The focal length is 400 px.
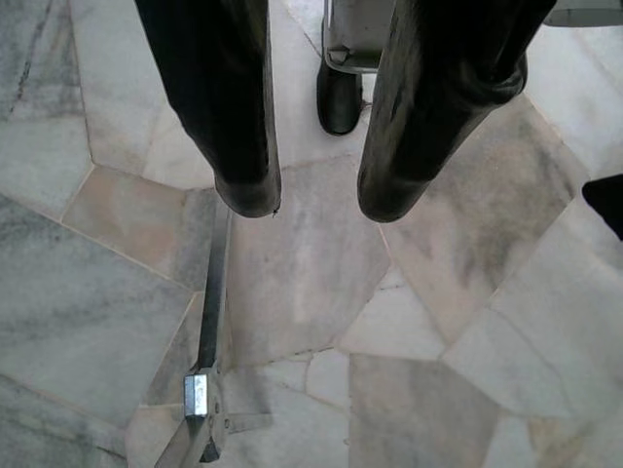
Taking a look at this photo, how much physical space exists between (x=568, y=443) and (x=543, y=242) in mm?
359

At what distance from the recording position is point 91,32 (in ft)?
2.068

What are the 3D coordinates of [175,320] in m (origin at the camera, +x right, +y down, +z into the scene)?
(-0.228, 0.154, 0.653)

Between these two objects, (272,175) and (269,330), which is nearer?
(272,175)

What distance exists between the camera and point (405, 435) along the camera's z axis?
0.678 meters

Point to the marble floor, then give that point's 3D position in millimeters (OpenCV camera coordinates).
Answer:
(88, 322), at (-373, 158, 651)

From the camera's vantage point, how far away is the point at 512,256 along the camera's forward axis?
0.667m

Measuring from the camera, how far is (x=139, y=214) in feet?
2.116

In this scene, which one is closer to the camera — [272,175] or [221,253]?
[272,175]

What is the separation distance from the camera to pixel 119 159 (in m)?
0.640

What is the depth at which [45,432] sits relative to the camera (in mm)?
660

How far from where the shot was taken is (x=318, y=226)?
65.9 cm

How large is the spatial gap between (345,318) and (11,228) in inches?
22.41

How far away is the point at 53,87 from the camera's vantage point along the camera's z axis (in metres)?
0.630

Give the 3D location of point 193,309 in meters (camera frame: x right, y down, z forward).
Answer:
(-0.198, 0.137, 0.654)

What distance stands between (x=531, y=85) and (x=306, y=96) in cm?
37.3

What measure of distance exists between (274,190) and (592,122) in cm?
75.2
